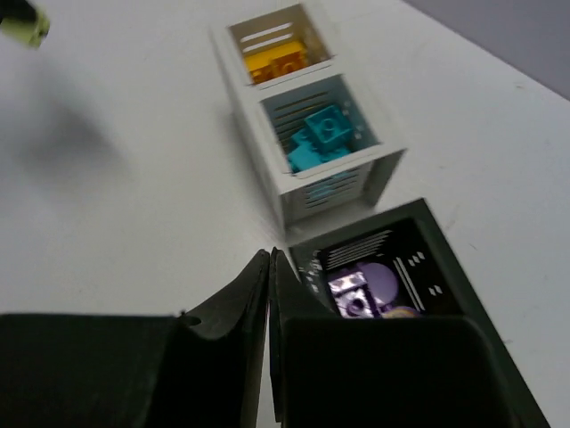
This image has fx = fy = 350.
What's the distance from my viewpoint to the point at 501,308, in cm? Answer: 34.9
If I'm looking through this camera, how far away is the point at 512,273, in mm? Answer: 360
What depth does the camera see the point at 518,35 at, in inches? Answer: 16.4
